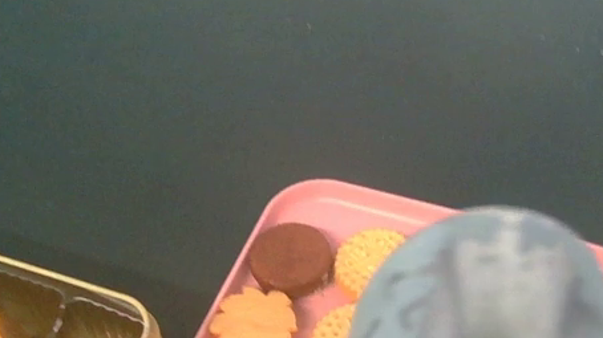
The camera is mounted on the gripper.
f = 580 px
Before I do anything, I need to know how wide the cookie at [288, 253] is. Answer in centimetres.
4.6 centimetres.
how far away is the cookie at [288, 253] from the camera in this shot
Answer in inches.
12.2 inches.
